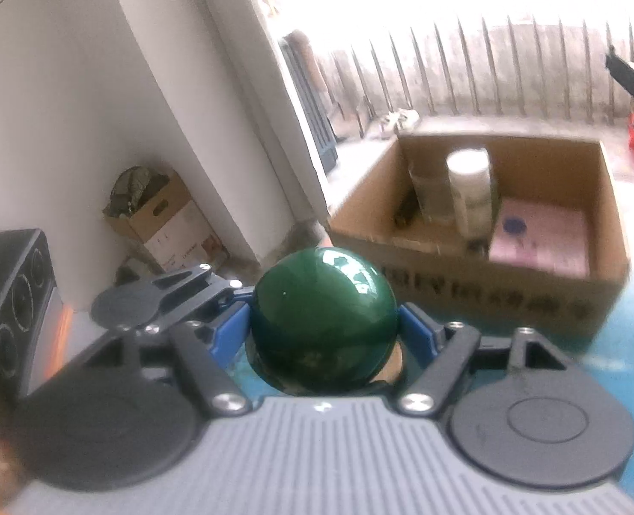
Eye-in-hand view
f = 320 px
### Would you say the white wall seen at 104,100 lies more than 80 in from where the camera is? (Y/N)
N

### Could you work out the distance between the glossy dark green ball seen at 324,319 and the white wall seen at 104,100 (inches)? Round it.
Best guess: 63 in.

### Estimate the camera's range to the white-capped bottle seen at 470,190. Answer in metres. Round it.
That's 0.35 m.

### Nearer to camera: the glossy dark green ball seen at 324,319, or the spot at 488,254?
I'd say the glossy dark green ball seen at 324,319.

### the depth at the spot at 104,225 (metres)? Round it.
1.29 m.

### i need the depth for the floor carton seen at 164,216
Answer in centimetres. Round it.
Approximately 119 cm.

